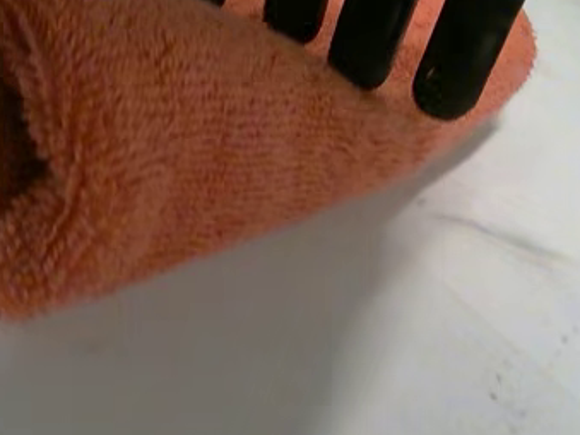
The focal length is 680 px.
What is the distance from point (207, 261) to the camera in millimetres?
141

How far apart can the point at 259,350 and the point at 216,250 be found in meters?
0.023

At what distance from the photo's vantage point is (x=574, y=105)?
12.25 inches

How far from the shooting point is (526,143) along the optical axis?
256 millimetres

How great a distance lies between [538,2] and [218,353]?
0.387m

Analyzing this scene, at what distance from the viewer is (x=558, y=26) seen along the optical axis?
1.343 feet

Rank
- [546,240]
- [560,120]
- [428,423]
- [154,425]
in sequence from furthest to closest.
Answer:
1. [560,120]
2. [546,240]
3. [428,423]
4. [154,425]

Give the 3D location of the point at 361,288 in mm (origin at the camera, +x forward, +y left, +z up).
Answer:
(158, -16, -16)

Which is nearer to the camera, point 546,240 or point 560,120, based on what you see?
point 546,240

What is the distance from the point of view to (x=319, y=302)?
0.148 metres

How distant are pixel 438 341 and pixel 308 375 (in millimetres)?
38

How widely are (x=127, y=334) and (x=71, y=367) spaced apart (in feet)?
0.041

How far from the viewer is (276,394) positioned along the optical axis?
0.126 metres

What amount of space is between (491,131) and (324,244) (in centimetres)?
11.6

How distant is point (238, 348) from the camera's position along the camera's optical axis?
0.130 m

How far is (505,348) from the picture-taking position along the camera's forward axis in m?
0.166

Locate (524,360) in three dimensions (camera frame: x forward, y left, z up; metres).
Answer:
(0.166, -0.054, -0.033)

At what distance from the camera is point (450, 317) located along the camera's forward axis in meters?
0.165

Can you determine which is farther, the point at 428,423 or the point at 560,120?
the point at 560,120

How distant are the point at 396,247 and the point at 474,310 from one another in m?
0.024

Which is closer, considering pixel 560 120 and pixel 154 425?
pixel 154 425

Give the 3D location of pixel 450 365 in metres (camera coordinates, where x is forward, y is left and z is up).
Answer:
(0.153, -0.034, -0.032)

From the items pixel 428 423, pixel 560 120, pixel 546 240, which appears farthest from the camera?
pixel 560 120
